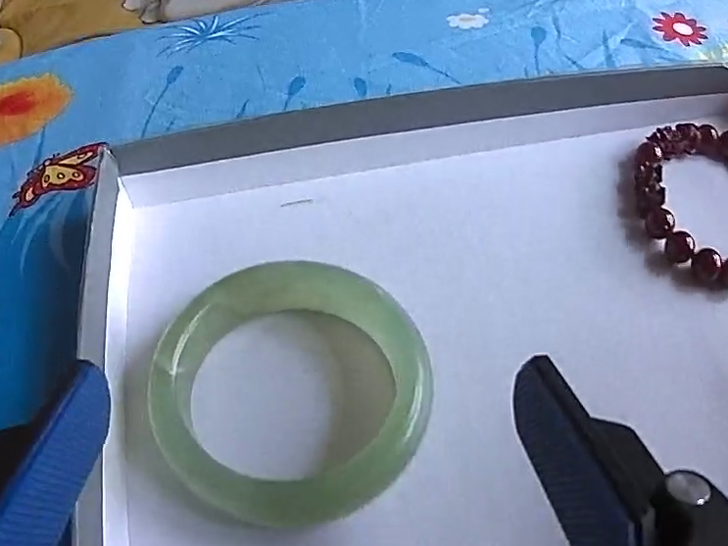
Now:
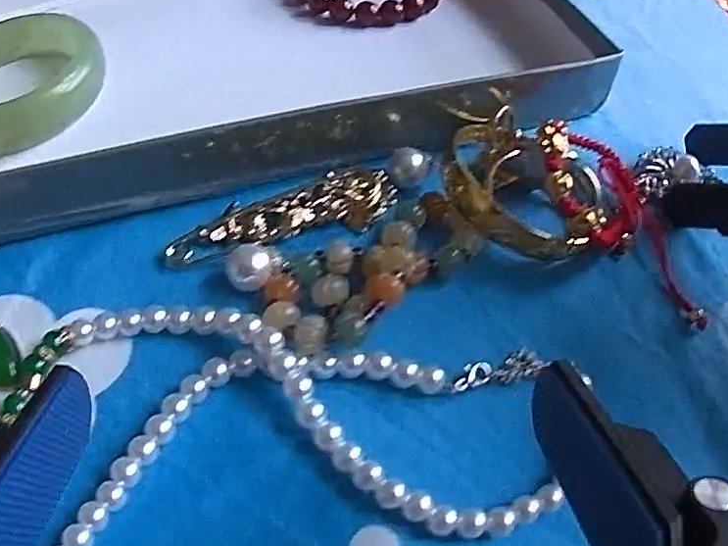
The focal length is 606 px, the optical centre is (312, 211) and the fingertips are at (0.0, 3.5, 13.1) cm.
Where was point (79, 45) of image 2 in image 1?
[387, 336]
